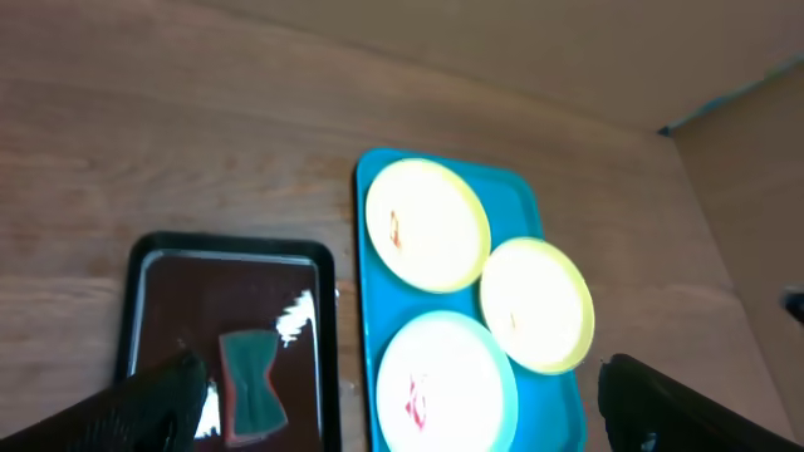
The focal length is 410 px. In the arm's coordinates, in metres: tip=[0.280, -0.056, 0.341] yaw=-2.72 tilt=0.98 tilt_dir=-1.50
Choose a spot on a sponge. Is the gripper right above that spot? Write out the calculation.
Sponge: at (255, 418)
Where the gripper would land: (230, 403)
Error right in the picture: about 0.024 m
Error up in the picture: about -0.012 m
Picture right, in the arm's axes = (cos(yaw), sin(yaw)) = (cos(-2.72), sin(-2.72)) = (-0.912, -0.409)
Picture up, in the arm's axes = (-sin(yaw), cos(yaw)) = (0.409, -0.912)
Move = error right * picture right + error up * picture up = 0.024 * (-0.912, -0.409) + (-0.012) * (0.409, -0.912) = (-0.027, 0.001) m
New position = tip + move = (0.280, -0.056) + (-0.027, 0.001) = (0.253, -0.055) m
Distance to move = sqrt((-0.027)^2 + 0.001^2) = 0.027 m
Lined up (within 0.02 m)? 0.027 >= 0.02, so no
